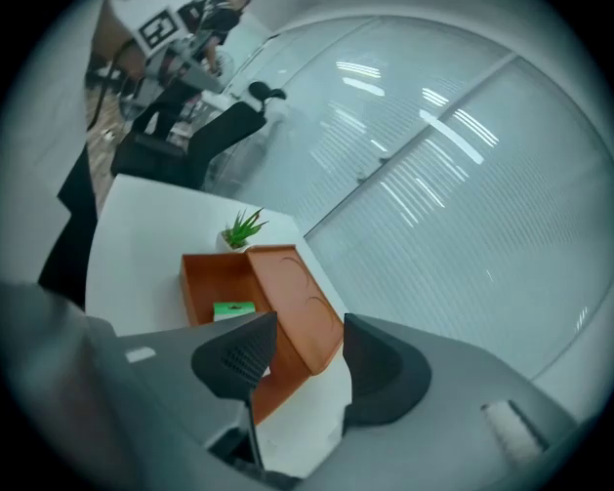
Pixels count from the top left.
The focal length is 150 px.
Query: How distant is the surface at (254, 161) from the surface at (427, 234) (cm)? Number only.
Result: 109.4
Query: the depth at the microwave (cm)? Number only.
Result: no microwave visible
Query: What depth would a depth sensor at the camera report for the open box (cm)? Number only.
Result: 24.6
